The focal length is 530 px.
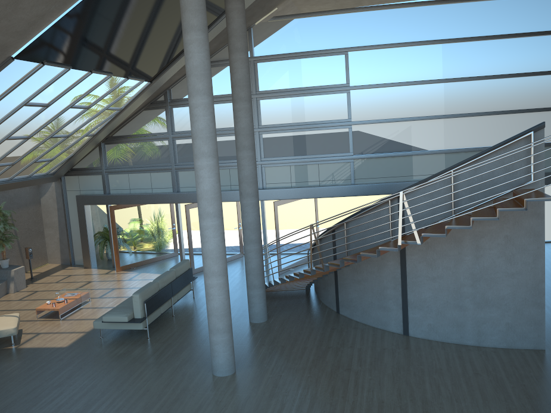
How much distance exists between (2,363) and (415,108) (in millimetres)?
10785

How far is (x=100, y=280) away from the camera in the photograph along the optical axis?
14.7 m

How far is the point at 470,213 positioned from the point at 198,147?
177 inches

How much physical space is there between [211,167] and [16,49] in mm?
3635

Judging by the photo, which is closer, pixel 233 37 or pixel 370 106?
pixel 233 37

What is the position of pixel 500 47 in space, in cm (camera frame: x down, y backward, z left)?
(-397, -1319, -561)

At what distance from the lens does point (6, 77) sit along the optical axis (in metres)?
8.74

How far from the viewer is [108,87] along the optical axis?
11.8m

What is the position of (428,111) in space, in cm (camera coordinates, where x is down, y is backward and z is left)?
(-242, -1347, -389)

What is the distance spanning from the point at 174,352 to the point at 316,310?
10.4ft

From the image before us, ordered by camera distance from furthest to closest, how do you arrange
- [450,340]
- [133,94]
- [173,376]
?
[133,94], [450,340], [173,376]

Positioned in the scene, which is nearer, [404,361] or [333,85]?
[404,361]

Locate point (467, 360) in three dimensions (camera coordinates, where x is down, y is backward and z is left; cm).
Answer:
(242, -840, -302)

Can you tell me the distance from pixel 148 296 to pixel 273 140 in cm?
572

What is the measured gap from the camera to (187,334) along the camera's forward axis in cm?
1025

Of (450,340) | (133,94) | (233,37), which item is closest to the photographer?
(450,340)

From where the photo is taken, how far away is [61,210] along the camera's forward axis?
1671cm

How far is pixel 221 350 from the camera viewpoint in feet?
27.3

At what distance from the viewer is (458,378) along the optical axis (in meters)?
7.82

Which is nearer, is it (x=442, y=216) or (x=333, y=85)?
(x=442, y=216)

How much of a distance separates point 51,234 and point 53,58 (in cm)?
933

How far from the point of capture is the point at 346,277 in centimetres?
1045

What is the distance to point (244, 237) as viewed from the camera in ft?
34.3
